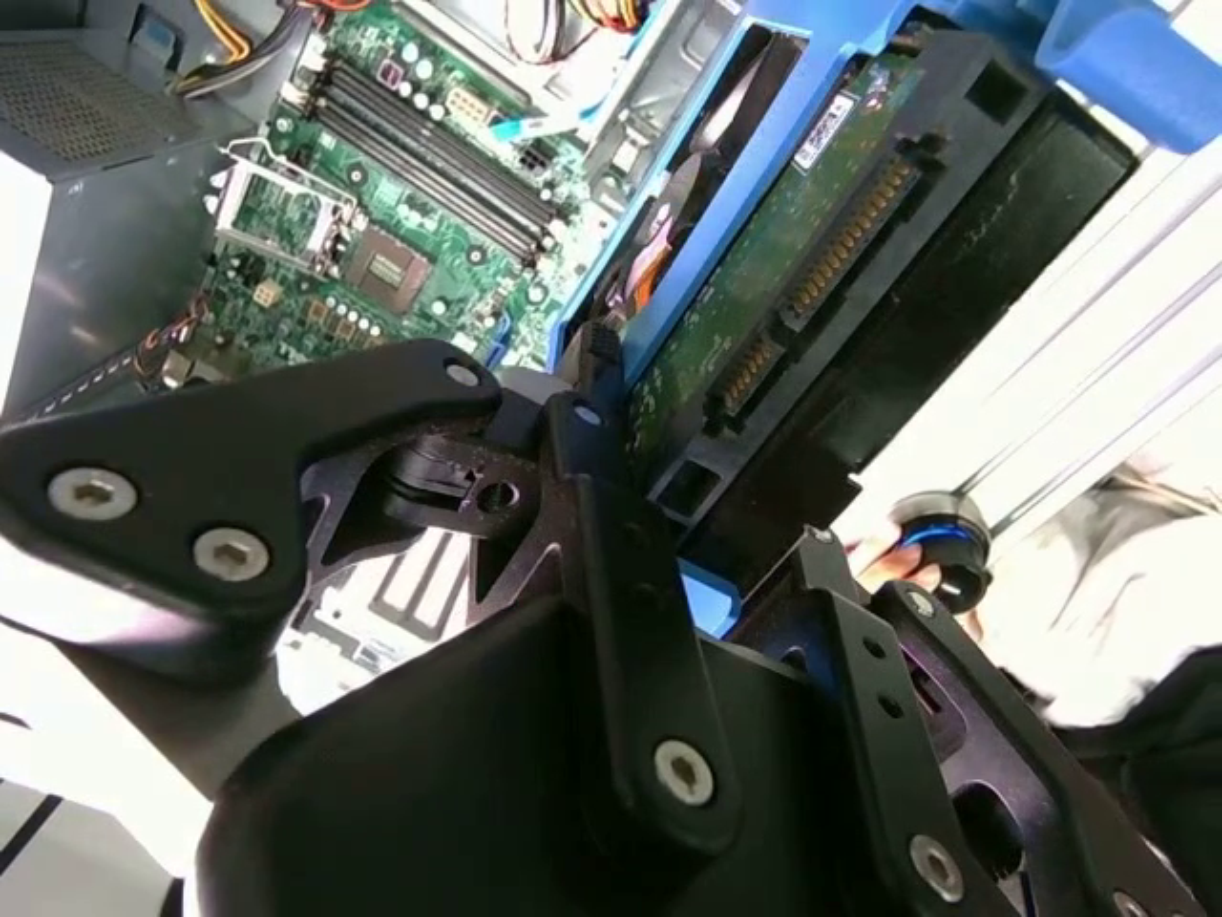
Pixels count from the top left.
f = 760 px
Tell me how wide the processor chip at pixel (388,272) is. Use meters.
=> 0.041 meters
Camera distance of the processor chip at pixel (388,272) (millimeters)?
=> 427 millimeters
